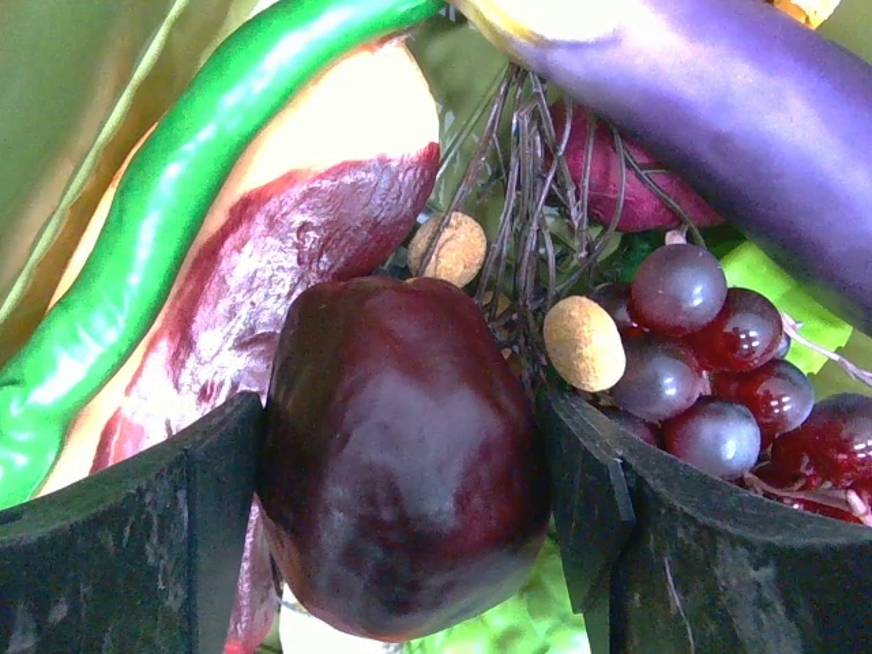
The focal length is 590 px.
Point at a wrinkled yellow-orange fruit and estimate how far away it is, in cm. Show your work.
Location: (582, 337)
Edge pixels: (565, 298), (601, 389)
Span in pixels = √((601 - 565)² + (389 - 298)²) = 98 px
Physical span ≈ 2.2 cm
Distance from the camera = focal length · physical span / span in pixels = 590 · 2.2 / 98 = 13.2 cm
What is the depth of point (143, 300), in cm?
14.2
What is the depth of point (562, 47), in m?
0.122
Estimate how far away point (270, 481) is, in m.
0.123
